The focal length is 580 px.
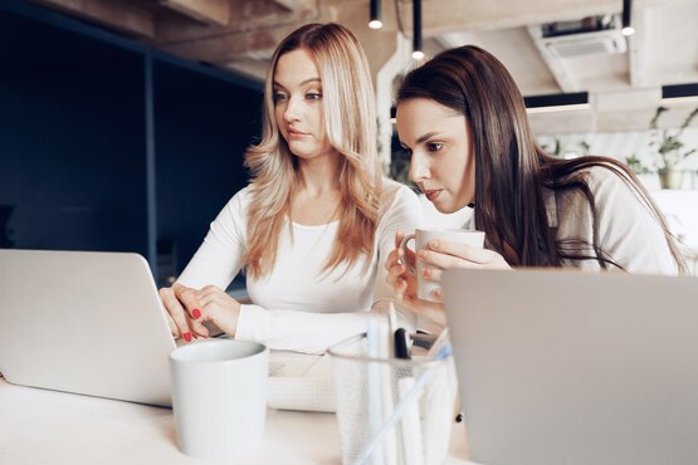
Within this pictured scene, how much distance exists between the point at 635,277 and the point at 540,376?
0.43 feet

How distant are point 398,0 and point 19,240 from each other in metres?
3.64

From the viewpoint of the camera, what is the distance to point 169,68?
452cm

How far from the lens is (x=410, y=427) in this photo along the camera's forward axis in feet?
1.80

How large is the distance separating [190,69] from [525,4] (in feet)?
8.63

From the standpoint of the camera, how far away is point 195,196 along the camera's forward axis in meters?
6.12

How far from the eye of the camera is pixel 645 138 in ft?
33.2

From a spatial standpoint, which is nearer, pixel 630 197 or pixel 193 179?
pixel 630 197

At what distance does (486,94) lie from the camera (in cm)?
119

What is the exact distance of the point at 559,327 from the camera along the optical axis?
516mm

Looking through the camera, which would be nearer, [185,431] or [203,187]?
[185,431]

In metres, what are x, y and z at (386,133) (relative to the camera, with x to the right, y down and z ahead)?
(0.30, -0.79, 4.58)

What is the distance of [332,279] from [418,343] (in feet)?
2.42

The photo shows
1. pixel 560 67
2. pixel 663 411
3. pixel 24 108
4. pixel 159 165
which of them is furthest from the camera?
pixel 560 67

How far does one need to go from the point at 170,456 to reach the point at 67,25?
3583 millimetres

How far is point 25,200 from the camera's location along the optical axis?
4.89 m

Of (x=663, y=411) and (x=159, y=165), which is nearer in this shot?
(x=663, y=411)

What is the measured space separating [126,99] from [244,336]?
141 inches

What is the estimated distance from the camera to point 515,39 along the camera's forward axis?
6268 millimetres

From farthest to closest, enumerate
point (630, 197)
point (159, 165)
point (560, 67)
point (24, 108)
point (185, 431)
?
1. point (560, 67)
2. point (159, 165)
3. point (24, 108)
4. point (630, 197)
5. point (185, 431)

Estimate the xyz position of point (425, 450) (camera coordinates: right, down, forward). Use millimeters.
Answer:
(75, 213, 558)

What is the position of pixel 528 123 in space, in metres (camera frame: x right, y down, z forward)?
(0.39, -0.24, 1.24)

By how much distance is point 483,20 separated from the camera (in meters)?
4.41
